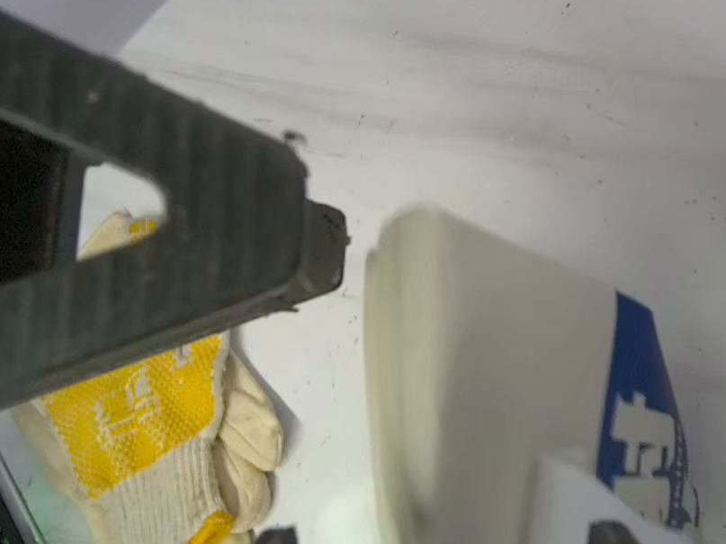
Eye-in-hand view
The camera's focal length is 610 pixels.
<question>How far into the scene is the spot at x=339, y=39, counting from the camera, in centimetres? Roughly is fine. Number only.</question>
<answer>46</answer>
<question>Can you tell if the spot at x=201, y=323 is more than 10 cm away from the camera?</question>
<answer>no</answer>
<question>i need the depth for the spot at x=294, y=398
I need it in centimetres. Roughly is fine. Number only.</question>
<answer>40</answer>
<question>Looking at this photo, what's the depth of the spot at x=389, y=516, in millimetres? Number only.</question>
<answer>125</answer>
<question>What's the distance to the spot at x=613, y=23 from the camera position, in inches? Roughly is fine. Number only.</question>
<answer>15</answer>
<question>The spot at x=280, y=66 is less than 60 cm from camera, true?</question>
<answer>yes</answer>
